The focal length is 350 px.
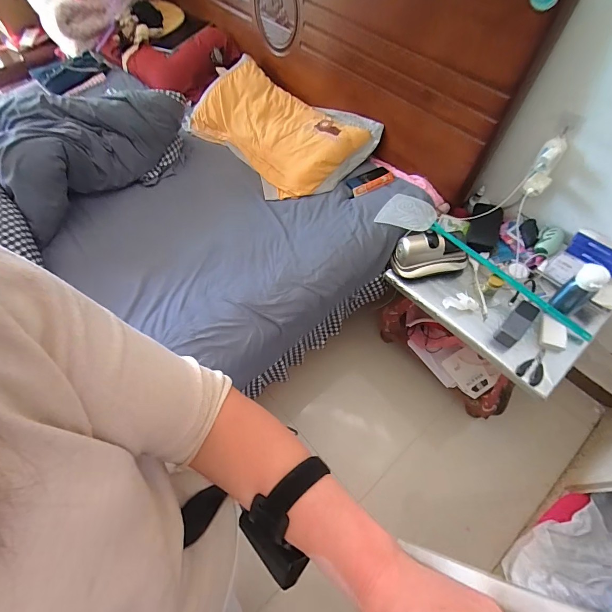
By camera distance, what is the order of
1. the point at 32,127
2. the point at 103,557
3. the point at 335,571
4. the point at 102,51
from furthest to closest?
the point at 102,51, the point at 32,127, the point at 335,571, the point at 103,557

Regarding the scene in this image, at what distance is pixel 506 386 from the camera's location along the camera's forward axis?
104.2 cm

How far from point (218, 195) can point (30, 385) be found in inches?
46.80

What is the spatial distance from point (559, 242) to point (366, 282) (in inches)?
22.05

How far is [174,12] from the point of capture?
5.023ft

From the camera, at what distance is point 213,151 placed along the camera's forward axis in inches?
51.36

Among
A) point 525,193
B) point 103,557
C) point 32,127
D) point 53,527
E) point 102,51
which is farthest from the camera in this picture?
point 102,51

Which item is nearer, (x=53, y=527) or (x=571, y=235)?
(x=53, y=527)

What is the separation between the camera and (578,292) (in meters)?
0.893

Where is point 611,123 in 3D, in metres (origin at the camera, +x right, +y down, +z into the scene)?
(0.715, -0.429, 0.807)

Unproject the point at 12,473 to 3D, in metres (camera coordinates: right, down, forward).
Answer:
(-0.130, 0.074, 0.153)

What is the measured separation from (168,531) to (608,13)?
3.858 ft

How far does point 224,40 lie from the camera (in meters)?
1.367

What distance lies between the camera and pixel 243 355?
95.8cm

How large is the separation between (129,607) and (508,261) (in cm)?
113.9

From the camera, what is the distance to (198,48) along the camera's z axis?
1448 mm

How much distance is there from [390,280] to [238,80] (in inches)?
37.97

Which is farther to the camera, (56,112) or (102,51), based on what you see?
(102,51)

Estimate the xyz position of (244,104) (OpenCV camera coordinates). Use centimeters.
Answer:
(-23.3, -76.4, 130.4)

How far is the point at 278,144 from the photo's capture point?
3.931 ft

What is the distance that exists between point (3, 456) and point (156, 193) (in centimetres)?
125.0

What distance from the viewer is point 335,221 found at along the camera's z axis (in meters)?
1.092

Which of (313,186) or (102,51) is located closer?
(313,186)
